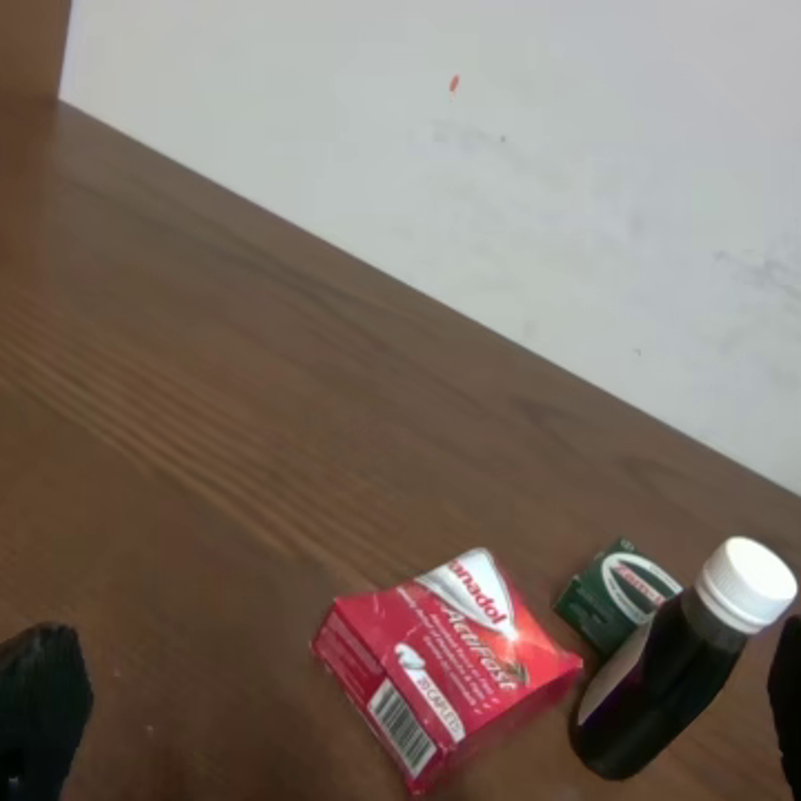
### sideways + vertical offset from gripper axis to the bottle
No need to be exact.
Jog 95 mm to the right and 142 mm down.

### Which way should the end effector shift to line up with the white cap, left or right?
I'd say right.

### What direction, left or right, puts the gripper in line with the green packet?
That's right.

### How far is the red Panadol box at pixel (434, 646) laterally from where the fingertips are? No need to be exact.
That's 9 mm to the right.

